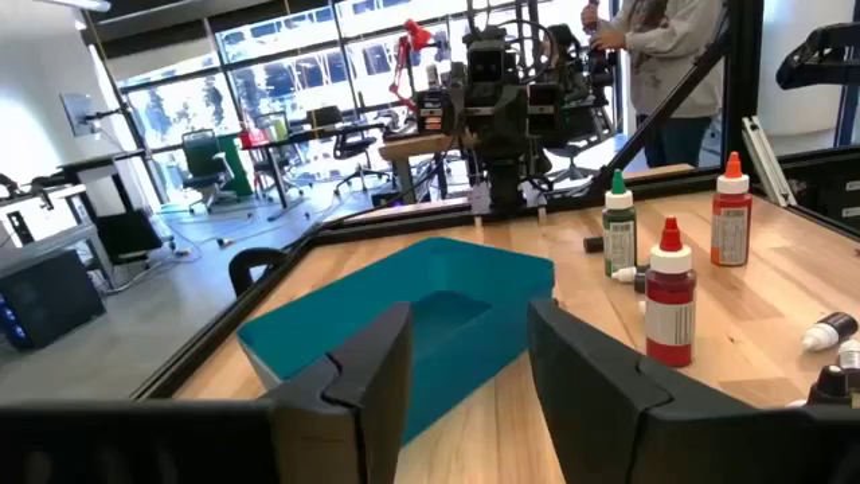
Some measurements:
From where the camera sits, is the red bottle at x=669, y=277 closer or farther than the teal tray at x=470, y=284? closer
For the red-orange bottle at x=733, y=199, the stationary target, which direction must the teal tray at x=470, y=284 be moved horizontally in the image? right
Against the red-orange bottle at x=733, y=199, is the teal tray at x=470, y=284 down or up in the picture? down
gripper right or left of the red bottle at x=669, y=277? left
Assess: does a 20 cm forward motion of the gripper take the fingertips past the red-orange bottle at x=733, y=199? (yes/no) no
